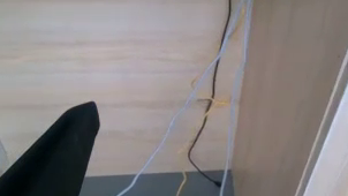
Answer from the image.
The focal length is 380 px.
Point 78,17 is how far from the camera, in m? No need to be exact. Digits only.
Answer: 0.94
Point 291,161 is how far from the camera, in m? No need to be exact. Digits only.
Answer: 0.61
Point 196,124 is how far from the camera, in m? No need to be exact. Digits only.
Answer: 1.16
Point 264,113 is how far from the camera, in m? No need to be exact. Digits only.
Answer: 0.78
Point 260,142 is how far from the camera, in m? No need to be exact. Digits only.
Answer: 0.84
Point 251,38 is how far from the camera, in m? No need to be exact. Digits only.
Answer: 0.89
